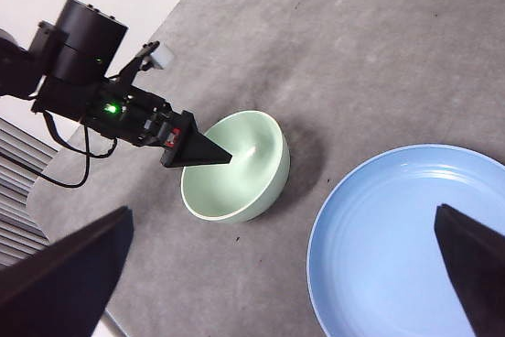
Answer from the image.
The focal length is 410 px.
In gripper terms, how much left/right and up/down until the tool tip points at the blue plate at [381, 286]?
1) 8 cm right, then 19 cm up 2) 8 cm right, then 19 cm down 3) 8 cm left, then 19 cm up 4) 8 cm left, then 19 cm down
2
